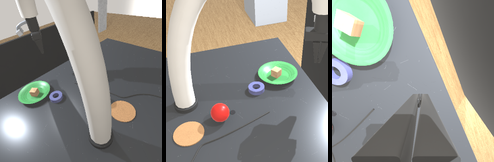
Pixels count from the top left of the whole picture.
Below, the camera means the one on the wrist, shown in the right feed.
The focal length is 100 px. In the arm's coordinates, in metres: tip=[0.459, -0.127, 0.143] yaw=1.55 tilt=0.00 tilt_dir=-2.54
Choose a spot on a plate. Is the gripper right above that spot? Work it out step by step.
Plate: pixel (358, 5)
Where the gripper would land: (424, 70)
Offset right in the image ≈ -0.132 m
Offset up in the image ≈ 0.134 m
Image right, in the arm's axes = (cos(yaw), sin(yaw)) = (cos(1.55), sin(1.55)) = (0.021, 1.000)
Image up, in the arm's axes = (-sin(yaw), cos(yaw)) = (-1.000, 0.021)
Move = offset right · image right + offset up · image up = -0.132 · (0.021, 1.000) + 0.134 · (-1.000, 0.021) = (-0.137, -0.129) m
Target = tip + move = (0.459, -0.127) + (-0.137, -0.129) = (0.322, -0.256) m
Length of the move = √((-0.137)² + (-0.129)²) = 0.188 m
Lined up (within 0.02 m)? 0.188 ≥ 0.02, so no
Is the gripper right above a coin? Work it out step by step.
Coin: pixel (333, 113)
Where the gripper would land: (424, 70)
Offset right in the image ≈ -0.287 m
Offset up in the image ≈ -0.134 m
Image right, in the arm's axes = (cos(yaw), sin(yaw)) = (cos(1.55), sin(1.55)) = (0.021, 1.000)
Image up, in the arm's axes = (-sin(yaw), cos(yaw)) = (-1.000, 0.021)
Move = offset right · image right + offset up · image up = -0.287 · (0.021, 1.000) + (-0.134) · (-1.000, 0.021) = (0.128, -0.290) m
Target = tip + move = (0.459, -0.127) + (0.128, -0.290) = (0.587, -0.417) m
Length of the move = √(0.128² + (-0.290)²) = 0.317 m
Lined up (within 0.02 m)? 0.317 ≥ 0.02, so no
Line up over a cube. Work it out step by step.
Cube: pixel (348, 23)
Where the gripper would land: (424, 70)
Offset right in the image ≈ -0.140 m
Offset up in the image ≈ 0.098 m
Image right, in the arm's axes = (cos(yaw), sin(yaw)) = (cos(1.55), sin(1.55)) = (0.021, 1.000)
Image up, in the arm's axes = (-sin(yaw), cos(yaw)) = (-1.000, 0.021)
Move = offset right · image right + offset up · image up = -0.140 · (0.021, 1.000) + 0.098 · (-1.000, 0.021) = (-0.101, -0.138) m
Target = tip + move = (0.459, -0.127) + (-0.101, -0.138) = (0.358, -0.265) m
Length of the move = √((-0.101)² + (-0.138)²) = 0.171 m
Lined up before the move (within 0.02 m)? 0.171 ≥ 0.02, so no
